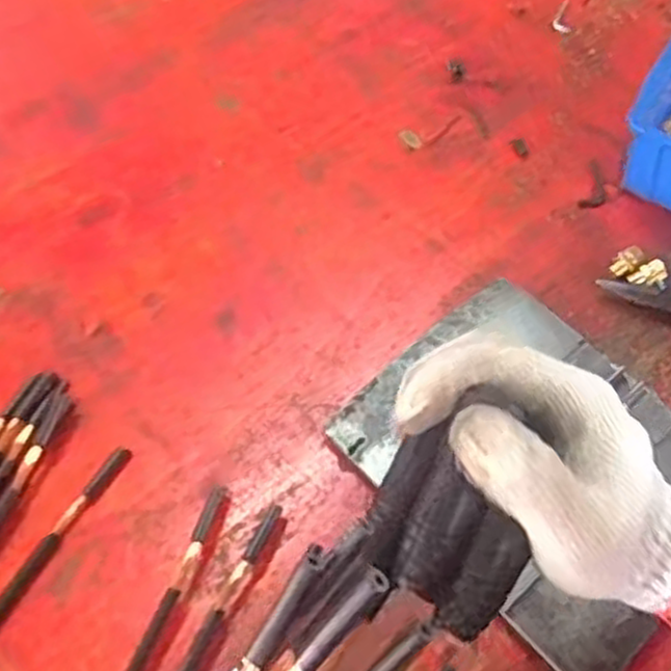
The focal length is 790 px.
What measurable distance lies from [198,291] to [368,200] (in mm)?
162

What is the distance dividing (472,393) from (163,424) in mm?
338

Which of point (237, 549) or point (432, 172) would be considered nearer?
point (237, 549)

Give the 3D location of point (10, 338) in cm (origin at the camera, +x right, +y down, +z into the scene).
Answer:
(-22.6, 0.0, 65.3)

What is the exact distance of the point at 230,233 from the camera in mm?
698

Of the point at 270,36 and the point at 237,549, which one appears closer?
the point at 237,549

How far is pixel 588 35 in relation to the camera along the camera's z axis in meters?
0.784

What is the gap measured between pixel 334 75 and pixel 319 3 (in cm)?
11.0

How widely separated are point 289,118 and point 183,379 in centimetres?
28.3

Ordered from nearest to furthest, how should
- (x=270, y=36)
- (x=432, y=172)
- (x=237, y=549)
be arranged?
(x=237, y=549)
(x=432, y=172)
(x=270, y=36)

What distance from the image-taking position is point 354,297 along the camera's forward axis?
652 millimetres

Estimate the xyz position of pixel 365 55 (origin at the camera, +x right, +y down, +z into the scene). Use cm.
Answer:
(3.5, -28.1, 80.3)

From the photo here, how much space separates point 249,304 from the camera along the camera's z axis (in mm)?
658

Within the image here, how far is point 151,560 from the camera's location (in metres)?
0.546

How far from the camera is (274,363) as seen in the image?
0.625 metres

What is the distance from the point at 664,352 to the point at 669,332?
1.8cm

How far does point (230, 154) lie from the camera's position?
0.749 m

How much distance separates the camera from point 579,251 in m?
0.643

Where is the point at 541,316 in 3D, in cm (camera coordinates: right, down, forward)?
(16.2, -1.6, 60.1)

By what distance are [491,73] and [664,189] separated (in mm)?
222

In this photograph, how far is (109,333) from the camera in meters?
0.651

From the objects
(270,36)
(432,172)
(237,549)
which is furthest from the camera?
(270,36)

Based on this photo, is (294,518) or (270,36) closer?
(294,518)
